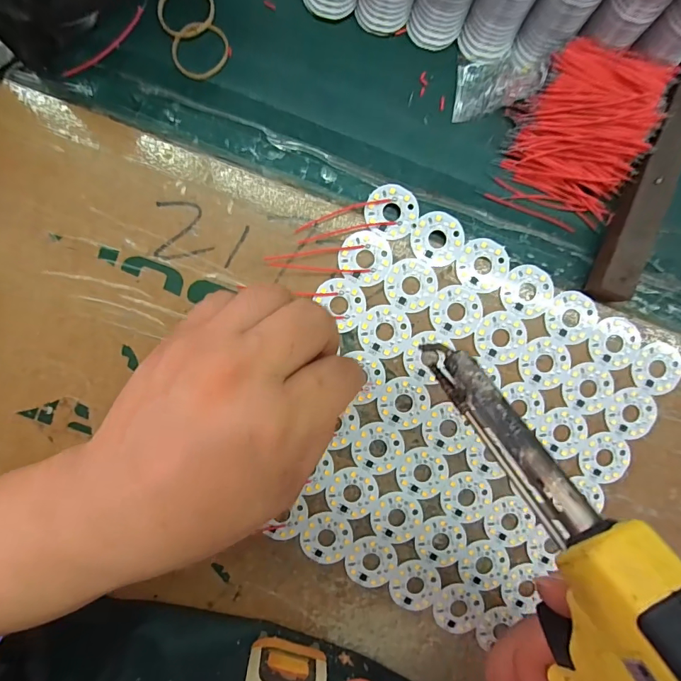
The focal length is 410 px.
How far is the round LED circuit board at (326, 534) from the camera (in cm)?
24.4
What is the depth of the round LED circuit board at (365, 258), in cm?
23.7
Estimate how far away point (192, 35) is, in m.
0.231
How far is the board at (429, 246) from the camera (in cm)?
23.8
